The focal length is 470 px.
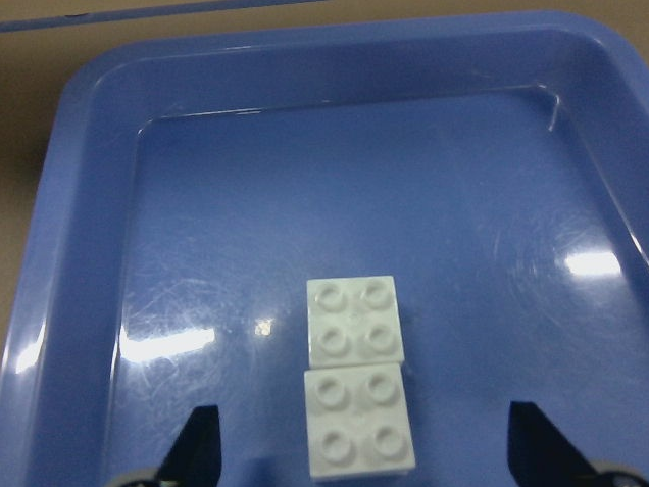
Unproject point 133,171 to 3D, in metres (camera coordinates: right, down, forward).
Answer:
(-0.090, -0.034, 0.224)

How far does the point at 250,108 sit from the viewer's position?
243 millimetres

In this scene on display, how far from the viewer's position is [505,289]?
0.631ft

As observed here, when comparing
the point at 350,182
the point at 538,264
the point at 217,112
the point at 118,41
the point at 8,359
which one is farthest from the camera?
the point at 118,41

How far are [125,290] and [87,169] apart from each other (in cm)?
5.3

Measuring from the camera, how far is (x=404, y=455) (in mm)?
144

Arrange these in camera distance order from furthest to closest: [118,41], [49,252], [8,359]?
[118,41], [49,252], [8,359]

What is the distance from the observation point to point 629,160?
0.21 metres

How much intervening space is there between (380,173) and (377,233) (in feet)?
0.11

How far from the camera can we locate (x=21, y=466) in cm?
13.6

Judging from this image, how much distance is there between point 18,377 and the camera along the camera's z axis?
0.484ft

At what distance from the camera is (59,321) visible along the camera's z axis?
0.16 m

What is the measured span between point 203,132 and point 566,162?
6.96 inches

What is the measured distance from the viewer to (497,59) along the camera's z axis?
9.47 inches

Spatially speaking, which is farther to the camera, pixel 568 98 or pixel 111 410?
pixel 568 98

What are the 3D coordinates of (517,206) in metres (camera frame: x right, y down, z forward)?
(0.087, -0.017, 0.213)

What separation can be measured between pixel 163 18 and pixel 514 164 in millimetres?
220

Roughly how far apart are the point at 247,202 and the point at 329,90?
0.07 metres

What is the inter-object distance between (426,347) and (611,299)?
7.9cm

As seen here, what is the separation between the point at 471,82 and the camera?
0.25m

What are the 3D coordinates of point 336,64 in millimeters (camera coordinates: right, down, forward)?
(6, -88, 233)

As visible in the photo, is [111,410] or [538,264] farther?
[538,264]

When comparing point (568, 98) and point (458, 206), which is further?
point (568, 98)
